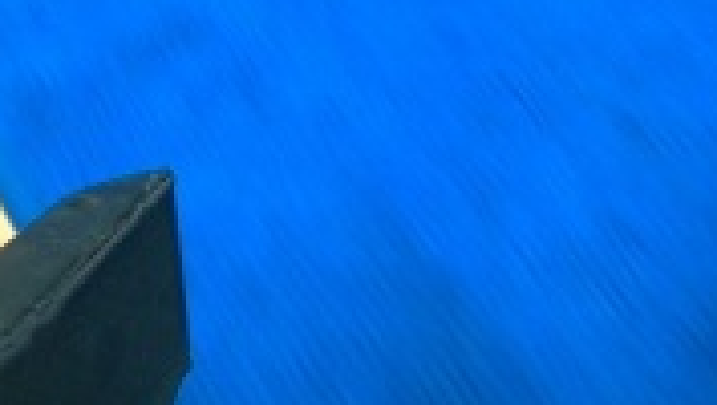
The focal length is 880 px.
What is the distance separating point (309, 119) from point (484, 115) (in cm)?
3.0

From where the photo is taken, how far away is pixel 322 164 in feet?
0.49

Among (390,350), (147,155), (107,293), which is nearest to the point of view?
(107,293)

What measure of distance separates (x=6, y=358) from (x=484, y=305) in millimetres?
81

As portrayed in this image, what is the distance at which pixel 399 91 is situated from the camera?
154 millimetres

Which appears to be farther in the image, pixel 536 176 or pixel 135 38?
pixel 135 38

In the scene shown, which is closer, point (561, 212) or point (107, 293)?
point (107, 293)

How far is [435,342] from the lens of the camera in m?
0.13

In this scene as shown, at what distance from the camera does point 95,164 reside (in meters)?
0.15

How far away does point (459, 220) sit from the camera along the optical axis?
0.14 m

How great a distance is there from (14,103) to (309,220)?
0.06 meters

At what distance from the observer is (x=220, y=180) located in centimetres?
15.1

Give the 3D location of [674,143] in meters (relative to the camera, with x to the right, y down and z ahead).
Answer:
(0.053, -0.010, 0.142)

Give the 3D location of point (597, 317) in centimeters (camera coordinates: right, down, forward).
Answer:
(3.6, 1.8, 13.1)

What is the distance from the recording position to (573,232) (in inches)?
5.44

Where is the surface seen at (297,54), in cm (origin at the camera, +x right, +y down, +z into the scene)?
(-1.1, -2.7, 16.1)

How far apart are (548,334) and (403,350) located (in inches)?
0.87

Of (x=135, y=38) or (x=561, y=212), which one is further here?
(x=135, y=38)

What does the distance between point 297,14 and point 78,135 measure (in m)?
0.04

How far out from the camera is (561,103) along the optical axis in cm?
14.9

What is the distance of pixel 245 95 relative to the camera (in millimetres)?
158

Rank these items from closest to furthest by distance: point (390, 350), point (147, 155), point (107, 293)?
point (107, 293)
point (390, 350)
point (147, 155)

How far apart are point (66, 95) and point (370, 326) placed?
7.1cm
